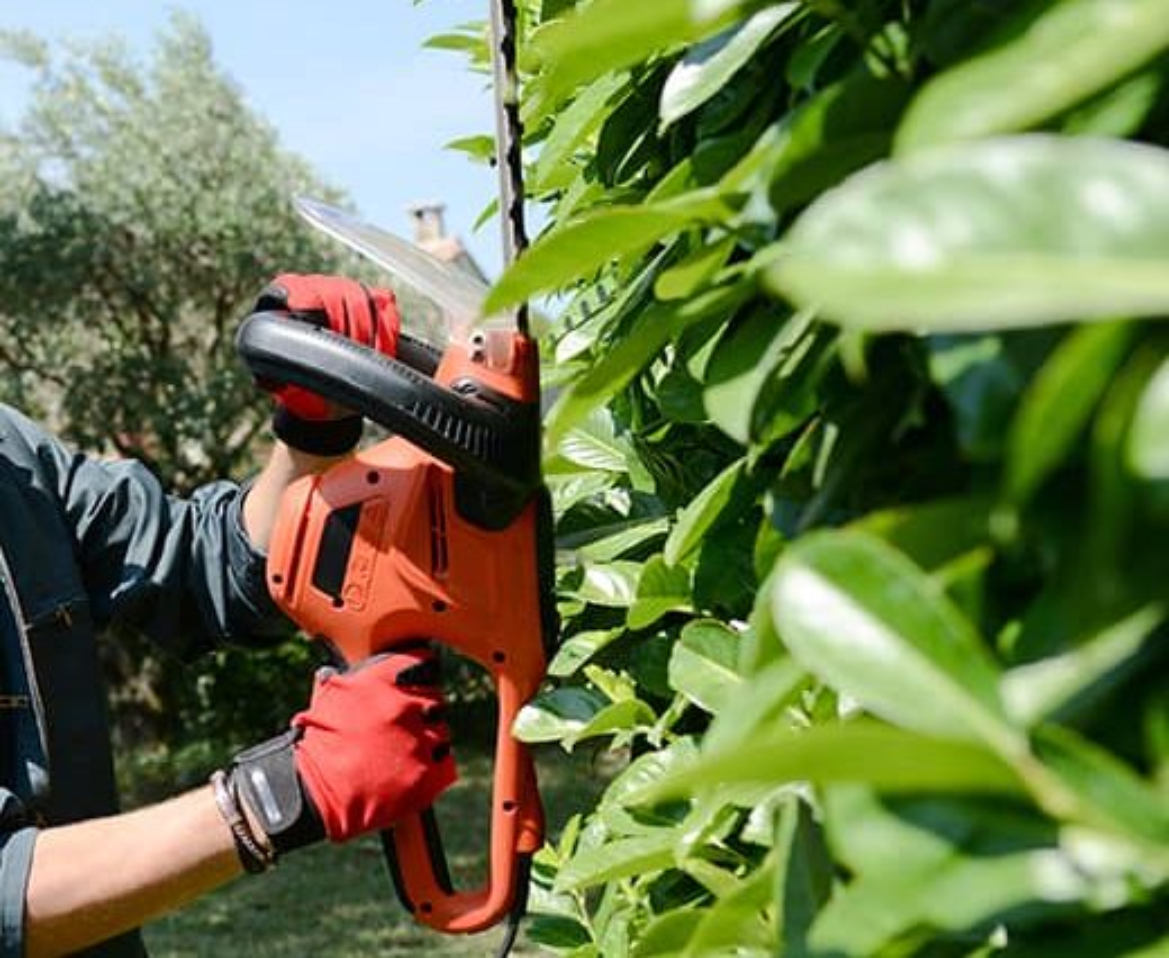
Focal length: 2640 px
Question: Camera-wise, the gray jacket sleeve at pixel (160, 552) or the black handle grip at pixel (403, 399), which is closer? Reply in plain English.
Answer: The gray jacket sleeve at pixel (160, 552) and the black handle grip at pixel (403, 399) differ in depth, and the closer of them is the black handle grip.

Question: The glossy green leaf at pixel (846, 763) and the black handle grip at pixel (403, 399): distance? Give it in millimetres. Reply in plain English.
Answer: The distance of the glossy green leaf at pixel (846, 763) from the black handle grip at pixel (403, 399) is about 680 mm.

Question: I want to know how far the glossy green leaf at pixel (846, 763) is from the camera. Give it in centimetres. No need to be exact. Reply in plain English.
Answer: From where the picture was taken, the glossy green leaf at pixel (846, 763) is about 86 cm away.

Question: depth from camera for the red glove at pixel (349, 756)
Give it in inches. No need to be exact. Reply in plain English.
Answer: In camera coordinates, the red glove at pixel (349, 756) has a depth of 63 in.

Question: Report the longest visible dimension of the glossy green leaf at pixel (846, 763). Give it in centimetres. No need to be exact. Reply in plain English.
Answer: The physical length of the glossy green leaf at pixel (846, 763) comes to roughly 12 cm.

